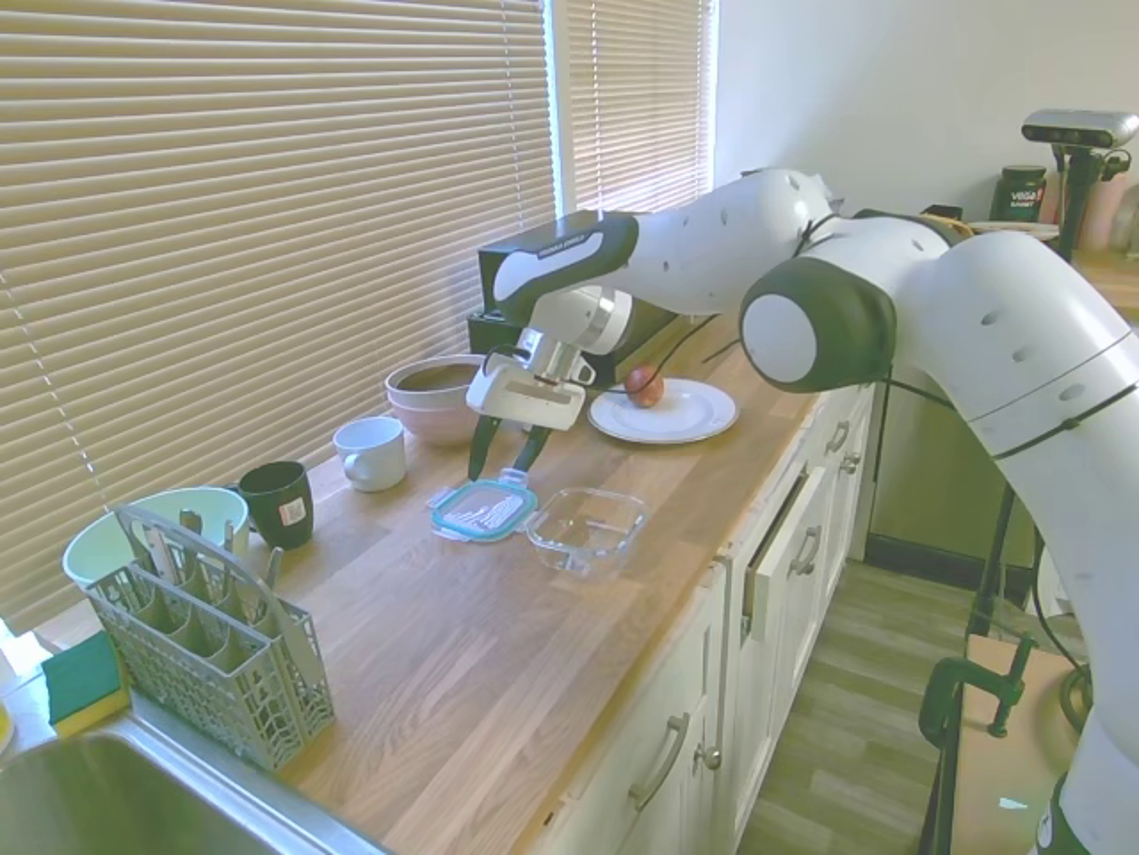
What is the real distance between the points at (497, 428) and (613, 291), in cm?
24.9
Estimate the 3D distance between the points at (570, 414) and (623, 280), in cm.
37.2
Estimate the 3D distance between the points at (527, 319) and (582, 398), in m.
0.242
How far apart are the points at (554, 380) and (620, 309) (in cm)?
16.2
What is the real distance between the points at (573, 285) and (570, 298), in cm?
8.0
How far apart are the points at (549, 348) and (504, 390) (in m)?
0.083
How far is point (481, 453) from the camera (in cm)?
96.9
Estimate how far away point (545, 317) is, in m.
0.829
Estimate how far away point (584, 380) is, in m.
1.017
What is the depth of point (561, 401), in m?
1.024
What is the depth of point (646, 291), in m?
0.702
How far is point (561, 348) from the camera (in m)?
0.945
